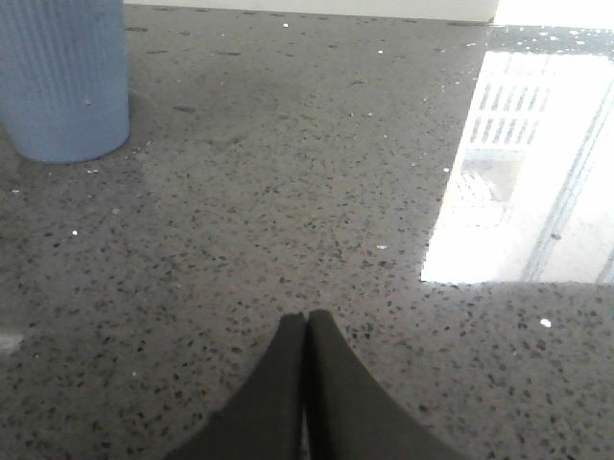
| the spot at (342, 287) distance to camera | 18.0 cm |
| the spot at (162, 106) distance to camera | 29.9 cm |
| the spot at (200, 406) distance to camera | 13.7 cm |
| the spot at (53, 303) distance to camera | 16.5 cm |
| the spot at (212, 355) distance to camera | 15.2 cm |
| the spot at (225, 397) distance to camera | 14.0 cm |
